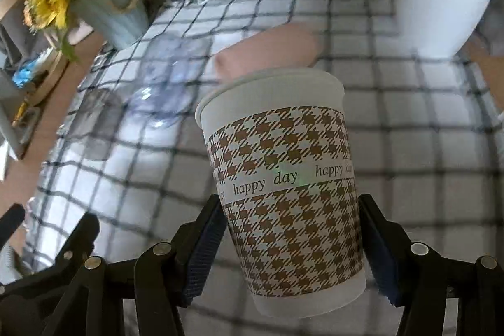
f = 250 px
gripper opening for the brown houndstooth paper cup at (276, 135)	5.1 cm
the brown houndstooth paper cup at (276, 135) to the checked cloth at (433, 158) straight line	21.1 cm
